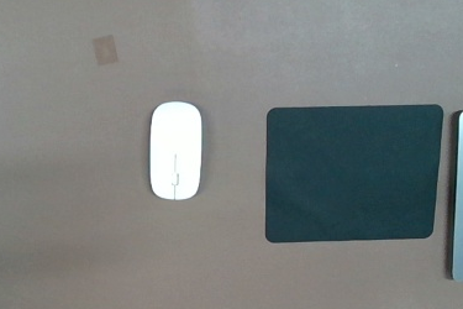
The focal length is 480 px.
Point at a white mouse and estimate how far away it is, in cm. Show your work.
Location: (175, 127)
Endpoints: (175, 101), (175, 199)
Apparent size = 199 - 101 = 98 px
Real size ~ 11.2 cm
Distance from the camera = focal length * real size / apparent size = 480 * 11.2 / 98 = 54.9 cm
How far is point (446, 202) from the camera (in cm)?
57.8
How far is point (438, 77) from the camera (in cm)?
54.7
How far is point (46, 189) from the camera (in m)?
0.567
